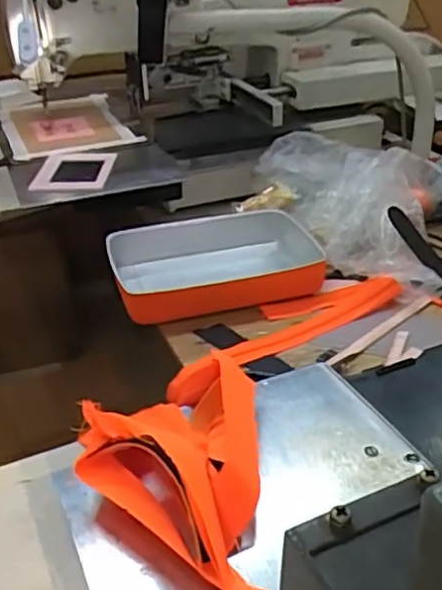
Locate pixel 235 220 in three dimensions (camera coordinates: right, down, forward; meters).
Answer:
(0.021, -0.107, 0.915)

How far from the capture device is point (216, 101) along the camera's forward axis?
1.272 metres

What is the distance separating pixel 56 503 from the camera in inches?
16.14

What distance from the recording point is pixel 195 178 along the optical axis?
1095 millimetres

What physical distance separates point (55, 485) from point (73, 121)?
0.893m

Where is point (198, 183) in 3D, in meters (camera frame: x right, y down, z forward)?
(-0.038, -0.192, 1.106)

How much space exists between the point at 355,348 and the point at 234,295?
0.162 m

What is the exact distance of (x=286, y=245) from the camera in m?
0.915

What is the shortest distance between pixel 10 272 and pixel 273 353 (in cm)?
107.6

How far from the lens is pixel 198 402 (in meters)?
0.490

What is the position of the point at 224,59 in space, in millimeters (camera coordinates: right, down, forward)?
(7, -461, 1264)

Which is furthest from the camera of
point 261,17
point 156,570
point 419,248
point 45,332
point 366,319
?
point 45,332

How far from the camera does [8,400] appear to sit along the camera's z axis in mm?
1304

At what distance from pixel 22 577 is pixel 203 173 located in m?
0.818

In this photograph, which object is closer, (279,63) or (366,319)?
(366,319)

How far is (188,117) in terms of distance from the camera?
125.3 centimetres

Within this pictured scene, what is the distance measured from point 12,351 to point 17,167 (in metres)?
0.856

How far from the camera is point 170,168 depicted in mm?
1029

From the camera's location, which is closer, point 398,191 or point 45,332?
point 398,191

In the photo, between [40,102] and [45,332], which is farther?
[45,332]

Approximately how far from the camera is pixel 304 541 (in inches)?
7.08

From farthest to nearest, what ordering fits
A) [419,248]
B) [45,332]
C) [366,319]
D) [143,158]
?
1. [45,332]
2. [143,158]
3. [419,248]
4. [366,319]

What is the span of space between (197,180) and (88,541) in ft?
2.606
